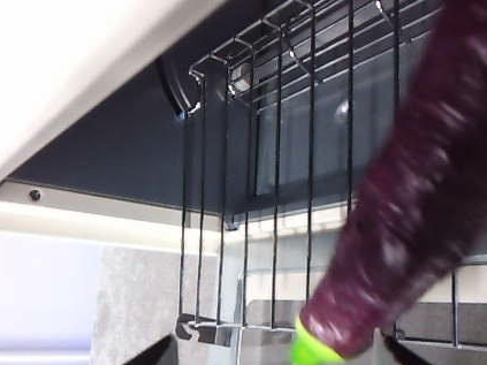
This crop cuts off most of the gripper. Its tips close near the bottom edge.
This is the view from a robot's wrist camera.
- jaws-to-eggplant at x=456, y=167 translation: Right 45 mm, up 44 mm, forward 15 mm.
